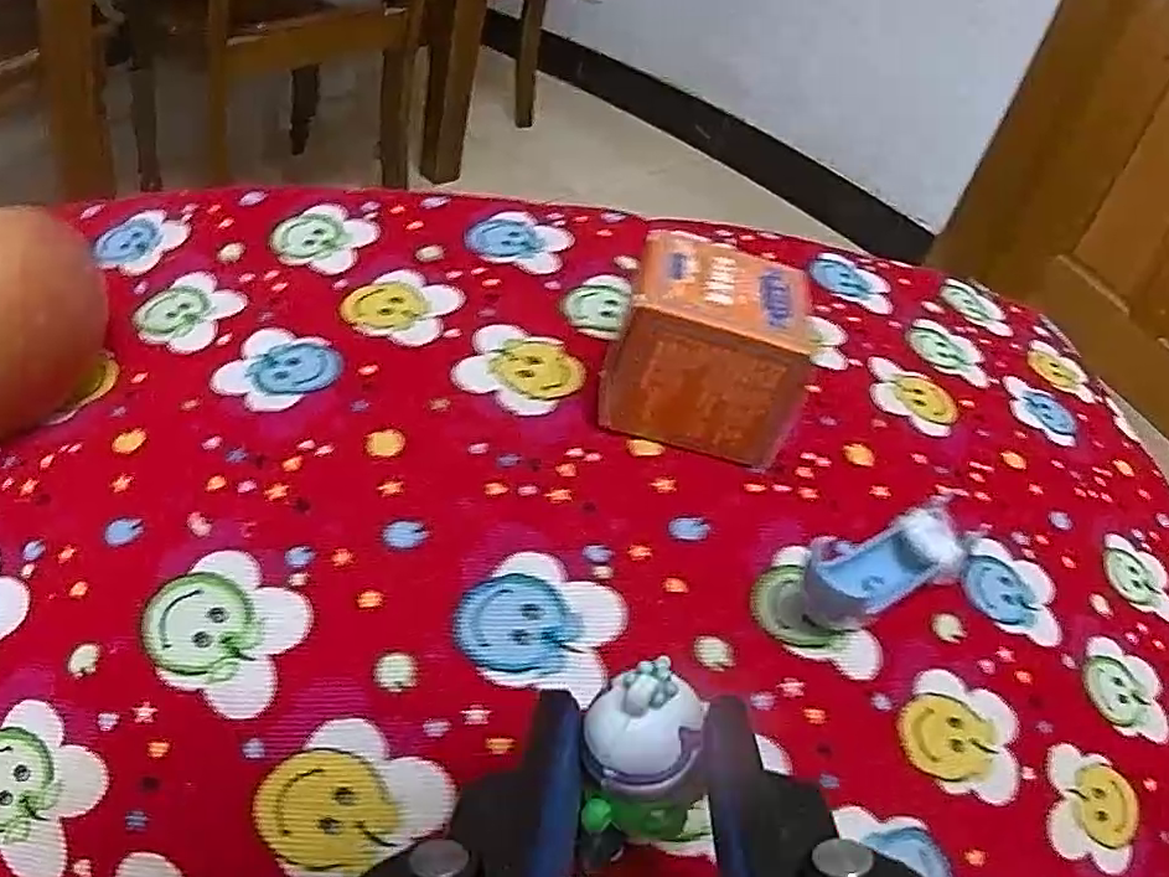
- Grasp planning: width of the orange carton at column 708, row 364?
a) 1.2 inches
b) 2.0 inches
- b
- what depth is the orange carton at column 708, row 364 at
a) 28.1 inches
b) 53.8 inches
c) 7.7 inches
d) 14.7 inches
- c
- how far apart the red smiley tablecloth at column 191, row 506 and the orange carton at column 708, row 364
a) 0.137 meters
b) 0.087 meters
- a
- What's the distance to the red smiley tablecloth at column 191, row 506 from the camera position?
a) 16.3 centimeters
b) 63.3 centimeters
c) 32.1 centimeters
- a
